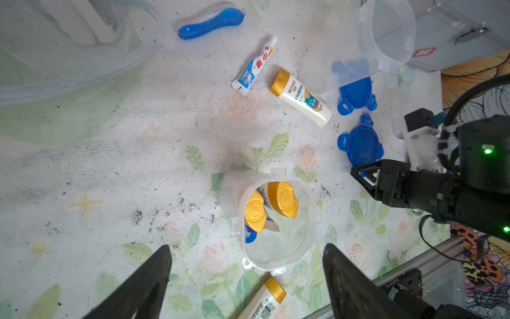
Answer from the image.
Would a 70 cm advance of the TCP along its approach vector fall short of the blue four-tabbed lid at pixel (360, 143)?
nope

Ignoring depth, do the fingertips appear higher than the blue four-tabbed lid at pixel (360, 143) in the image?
nope

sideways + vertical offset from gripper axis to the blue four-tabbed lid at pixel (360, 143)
right 0.234 m / down 0.063 m

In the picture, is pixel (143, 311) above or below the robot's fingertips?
below

